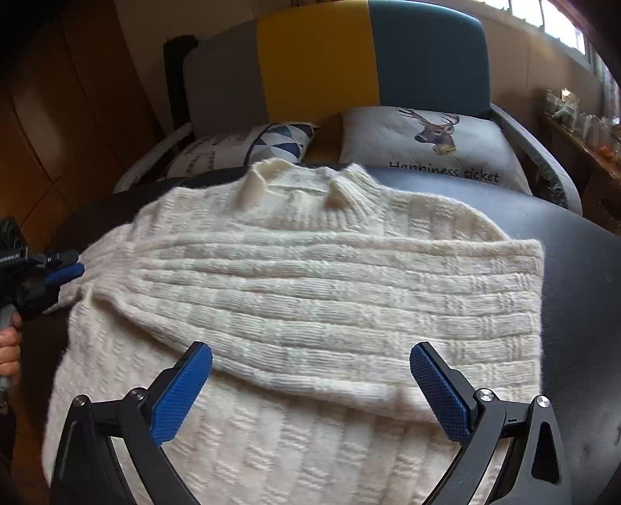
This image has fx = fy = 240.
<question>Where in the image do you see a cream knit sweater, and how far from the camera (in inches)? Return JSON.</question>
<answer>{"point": [303, 295], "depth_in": 6}</answer>
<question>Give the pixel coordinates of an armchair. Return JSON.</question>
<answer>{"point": [318, 65]}</answer>
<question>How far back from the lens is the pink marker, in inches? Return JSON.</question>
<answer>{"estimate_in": null}</answer>
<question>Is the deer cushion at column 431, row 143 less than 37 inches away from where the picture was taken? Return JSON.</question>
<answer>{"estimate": true}</answer>
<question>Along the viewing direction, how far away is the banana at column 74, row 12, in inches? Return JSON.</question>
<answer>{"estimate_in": null}</answer>
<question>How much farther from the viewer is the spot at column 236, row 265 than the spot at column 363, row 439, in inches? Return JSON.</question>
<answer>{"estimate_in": 3}</answer>
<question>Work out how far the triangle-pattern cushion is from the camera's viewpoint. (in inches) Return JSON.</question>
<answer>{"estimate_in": 24}</answer>
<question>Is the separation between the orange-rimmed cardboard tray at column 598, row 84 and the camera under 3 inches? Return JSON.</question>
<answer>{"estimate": null}</answer>
